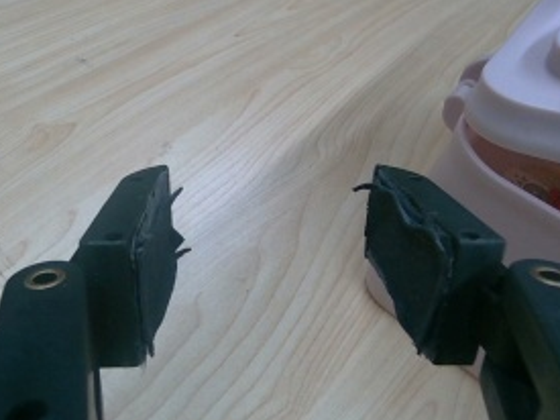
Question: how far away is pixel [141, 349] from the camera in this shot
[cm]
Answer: 8.1 cm from the camera.

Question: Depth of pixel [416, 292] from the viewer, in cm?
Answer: Its depth is about 9.0 cm.

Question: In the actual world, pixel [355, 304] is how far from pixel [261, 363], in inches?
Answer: It's about 2.7 in.

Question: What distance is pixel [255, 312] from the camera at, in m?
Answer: Looks like 0.253 m.

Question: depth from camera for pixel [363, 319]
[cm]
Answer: Approximately 26.5 cm.

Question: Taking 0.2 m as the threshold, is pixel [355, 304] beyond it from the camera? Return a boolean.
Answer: True

